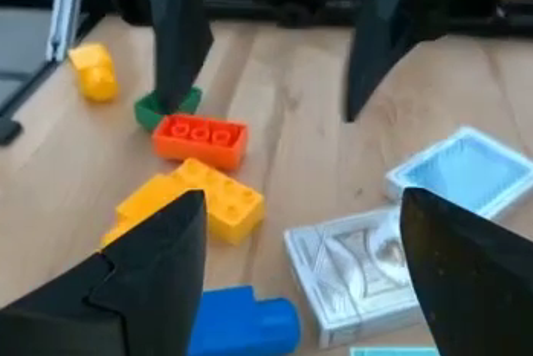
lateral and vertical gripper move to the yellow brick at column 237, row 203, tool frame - 2.2 centimeters left / 10.0 centimeters down
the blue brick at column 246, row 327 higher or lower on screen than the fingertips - lower
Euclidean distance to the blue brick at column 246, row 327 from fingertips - 14.4 centimeters
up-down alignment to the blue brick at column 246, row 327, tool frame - 11.4 centimeters down
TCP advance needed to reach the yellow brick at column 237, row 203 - 17.5 centimeters
